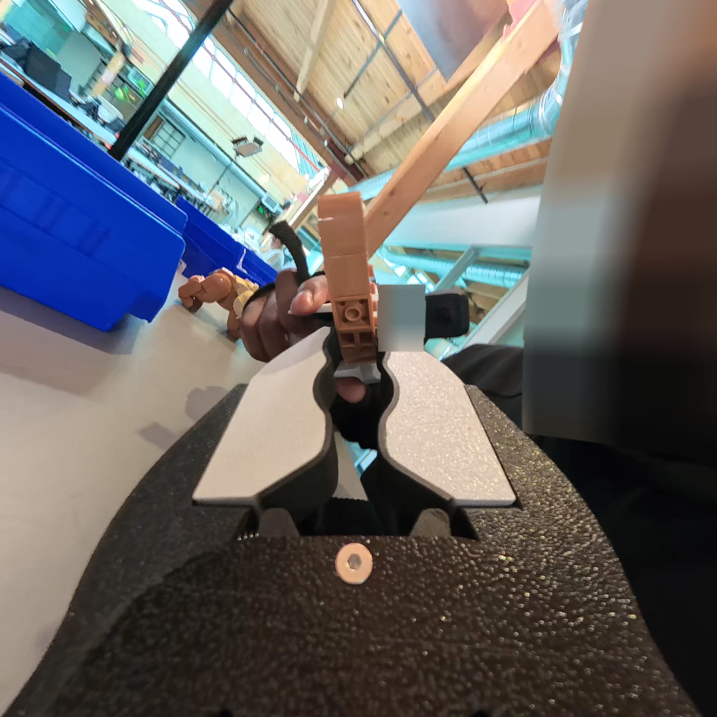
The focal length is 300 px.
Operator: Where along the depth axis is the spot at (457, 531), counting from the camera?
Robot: ~0.063 meters
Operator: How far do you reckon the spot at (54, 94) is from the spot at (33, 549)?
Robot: ~5.092 meters
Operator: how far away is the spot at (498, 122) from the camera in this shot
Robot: ~2.081 meters
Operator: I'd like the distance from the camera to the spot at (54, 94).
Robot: ~3.108 meters
